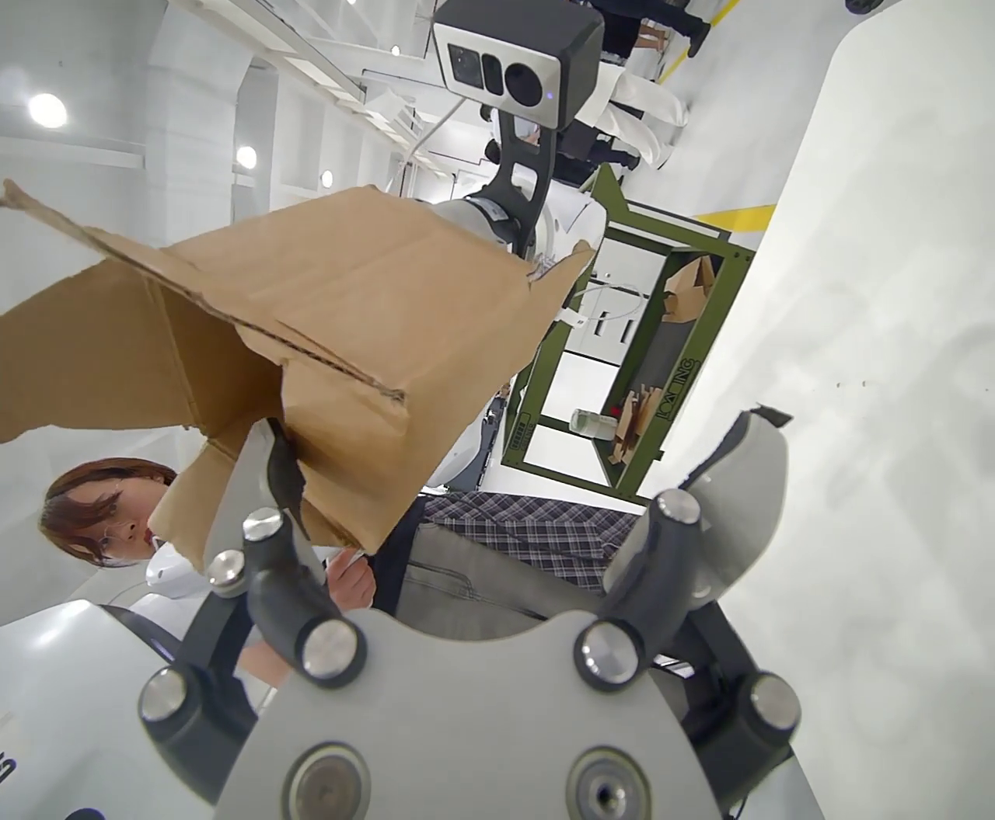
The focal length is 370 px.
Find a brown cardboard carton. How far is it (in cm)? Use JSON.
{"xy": [689, 289], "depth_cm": 86.5}
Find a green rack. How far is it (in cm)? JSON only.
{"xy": [651, 226], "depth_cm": 68.9}
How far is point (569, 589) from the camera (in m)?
0.615
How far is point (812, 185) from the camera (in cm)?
35.1
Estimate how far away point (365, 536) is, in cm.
12.6
